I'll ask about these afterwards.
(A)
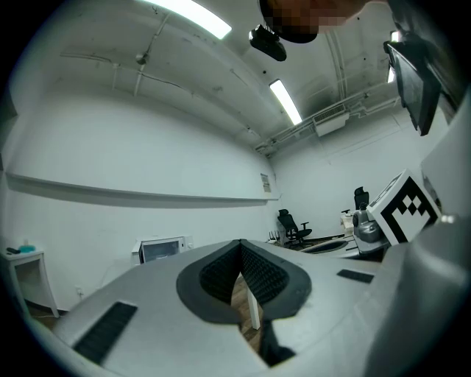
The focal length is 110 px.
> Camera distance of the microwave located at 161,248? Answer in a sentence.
It's roughly 0.67 metres from the lens.
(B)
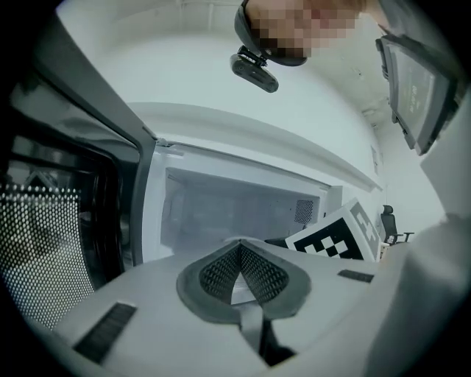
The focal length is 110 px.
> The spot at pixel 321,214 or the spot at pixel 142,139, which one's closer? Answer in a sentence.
The spot at pixel 142,139 sits closer.
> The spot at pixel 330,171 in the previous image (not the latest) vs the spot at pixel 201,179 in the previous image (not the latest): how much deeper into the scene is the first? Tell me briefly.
Something like 0.76 metres.
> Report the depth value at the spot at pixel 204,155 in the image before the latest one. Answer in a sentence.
Its depth is about 1.75 metres.
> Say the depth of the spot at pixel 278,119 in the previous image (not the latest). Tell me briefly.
Roughly 2.37 metres.
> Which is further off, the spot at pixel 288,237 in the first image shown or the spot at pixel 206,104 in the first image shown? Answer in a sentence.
The spot at pixel 288,237 in the first image shown sits farther back.
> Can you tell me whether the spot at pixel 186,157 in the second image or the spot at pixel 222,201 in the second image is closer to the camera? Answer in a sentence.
That would be the spot at pixel 186,157 in the second image.
